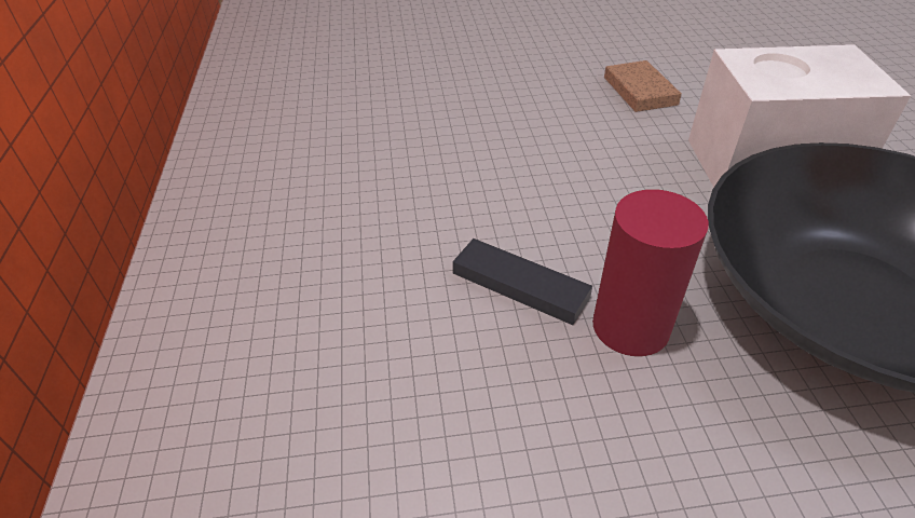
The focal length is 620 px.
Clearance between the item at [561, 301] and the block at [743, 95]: 13.6 cm
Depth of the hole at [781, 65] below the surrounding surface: 0.5 cm
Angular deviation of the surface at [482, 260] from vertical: 90 deg
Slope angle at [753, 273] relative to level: 32 deg
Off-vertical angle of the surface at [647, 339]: 0 deg
